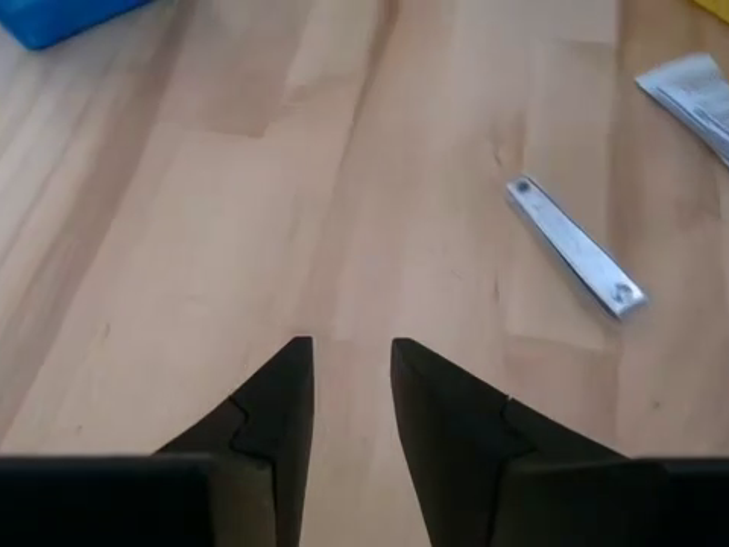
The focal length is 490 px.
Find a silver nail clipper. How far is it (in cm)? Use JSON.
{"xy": [614, 289], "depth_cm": 20.7}
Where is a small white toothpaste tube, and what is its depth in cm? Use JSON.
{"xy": [688, 85], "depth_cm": 25.6}
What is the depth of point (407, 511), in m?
0.190
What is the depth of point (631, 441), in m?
0.194
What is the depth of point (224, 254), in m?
0.246
